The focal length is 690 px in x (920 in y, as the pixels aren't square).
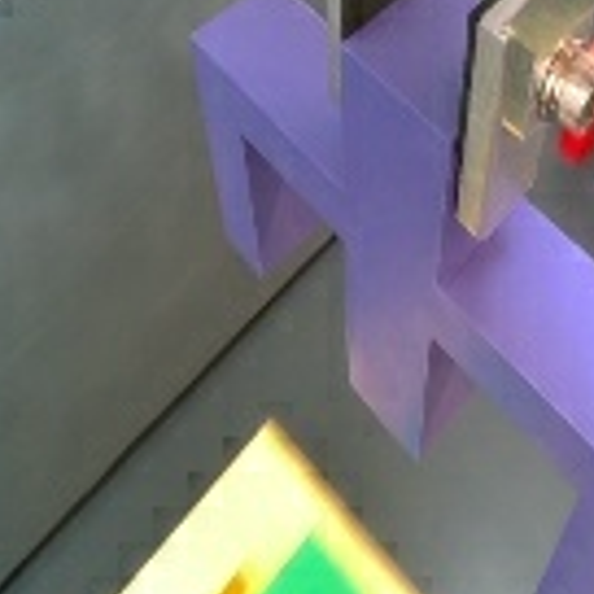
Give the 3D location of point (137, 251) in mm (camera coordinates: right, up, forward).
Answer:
(-97, 22, 439)

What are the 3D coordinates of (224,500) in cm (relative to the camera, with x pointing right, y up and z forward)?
(-3.7, -8.0, 37.1)

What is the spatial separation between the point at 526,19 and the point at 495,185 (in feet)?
0.092

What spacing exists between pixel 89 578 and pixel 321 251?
0.731 feet

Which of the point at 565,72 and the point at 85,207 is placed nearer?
the point at 565,72

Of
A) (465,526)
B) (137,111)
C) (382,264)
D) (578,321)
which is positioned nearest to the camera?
(578,321)

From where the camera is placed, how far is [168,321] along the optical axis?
1.476 ft

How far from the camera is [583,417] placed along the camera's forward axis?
5.57 inches

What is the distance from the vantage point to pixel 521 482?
41.5cm

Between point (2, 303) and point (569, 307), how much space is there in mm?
340

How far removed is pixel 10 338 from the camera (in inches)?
16.11

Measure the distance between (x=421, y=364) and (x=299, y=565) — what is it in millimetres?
166

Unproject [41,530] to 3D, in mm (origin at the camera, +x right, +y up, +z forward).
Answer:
(-147, -102, 421)

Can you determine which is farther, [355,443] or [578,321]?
[355,443]

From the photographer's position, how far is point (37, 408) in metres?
0.417

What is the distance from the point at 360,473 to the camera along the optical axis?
0.429 m

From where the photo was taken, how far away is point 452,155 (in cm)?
13.4

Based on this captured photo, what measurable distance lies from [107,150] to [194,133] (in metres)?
0.056

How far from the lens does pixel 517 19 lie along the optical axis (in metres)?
0.111

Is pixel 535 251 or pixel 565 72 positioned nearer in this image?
pixel 565 72

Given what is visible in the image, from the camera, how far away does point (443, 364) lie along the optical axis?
19.0cm

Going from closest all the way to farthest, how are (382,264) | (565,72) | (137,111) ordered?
(565,72)
(382,264)
(137,111)

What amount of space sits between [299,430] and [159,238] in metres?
0.128
